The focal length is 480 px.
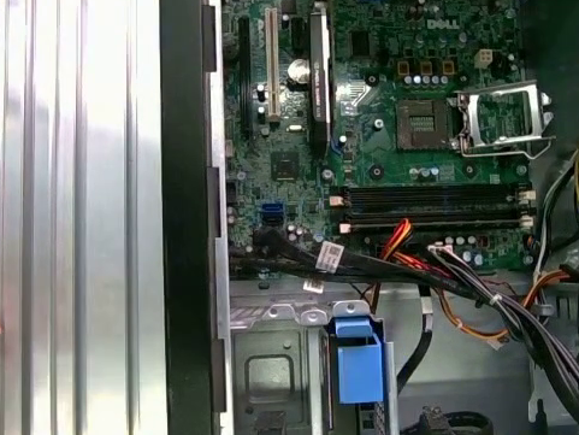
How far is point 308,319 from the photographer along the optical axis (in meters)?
0.220

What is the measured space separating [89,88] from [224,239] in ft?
0.821

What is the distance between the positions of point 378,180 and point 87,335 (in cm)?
25.5

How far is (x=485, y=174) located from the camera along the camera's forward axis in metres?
0.373

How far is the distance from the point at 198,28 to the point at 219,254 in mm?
101

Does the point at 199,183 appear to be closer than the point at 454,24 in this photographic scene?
Yes

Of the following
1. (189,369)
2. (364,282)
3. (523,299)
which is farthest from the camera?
(523,299)

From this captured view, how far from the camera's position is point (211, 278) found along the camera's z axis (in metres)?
0.210

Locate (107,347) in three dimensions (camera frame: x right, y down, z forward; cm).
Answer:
(-13.9, 10.0, 37.1)

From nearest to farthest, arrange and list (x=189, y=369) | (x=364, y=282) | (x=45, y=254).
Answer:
(x=189, y=369), (x=364, y=282), (x=45, y=254)

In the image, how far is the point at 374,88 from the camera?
380 mm

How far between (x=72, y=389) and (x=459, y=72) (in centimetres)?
39.1

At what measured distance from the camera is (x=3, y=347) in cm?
37.3

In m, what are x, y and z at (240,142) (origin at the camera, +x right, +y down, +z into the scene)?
(-0.037, -0.057, 0.375)

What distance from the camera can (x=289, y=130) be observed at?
374 millimetres

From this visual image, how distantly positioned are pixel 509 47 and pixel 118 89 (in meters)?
0.319

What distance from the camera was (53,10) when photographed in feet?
1.332

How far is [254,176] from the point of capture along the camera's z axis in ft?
1.219

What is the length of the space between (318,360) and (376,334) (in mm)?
33

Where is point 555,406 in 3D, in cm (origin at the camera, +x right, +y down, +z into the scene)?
(18.4, 13.1, 31.0)

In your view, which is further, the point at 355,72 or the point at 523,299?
the point at 355,72

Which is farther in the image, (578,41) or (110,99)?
(110,99)

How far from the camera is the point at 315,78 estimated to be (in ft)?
1.012
